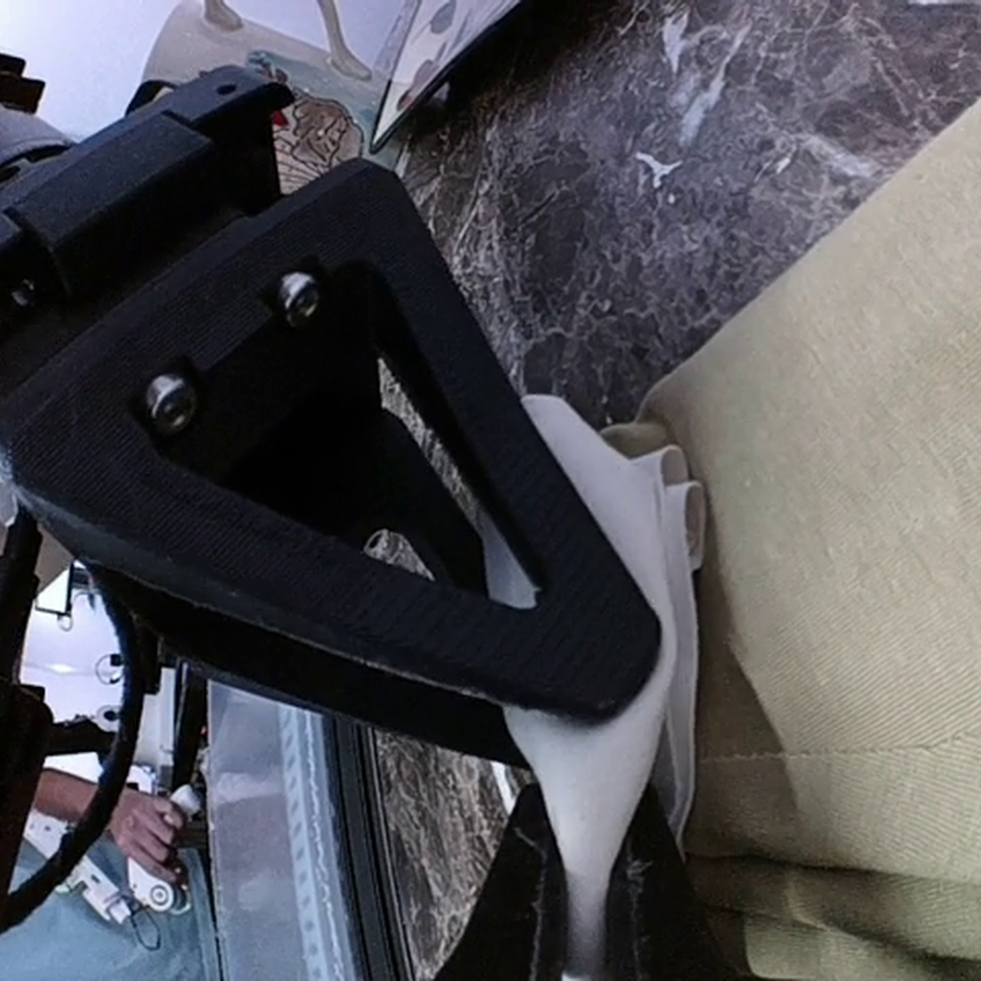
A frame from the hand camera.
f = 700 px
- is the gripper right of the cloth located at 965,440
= nope
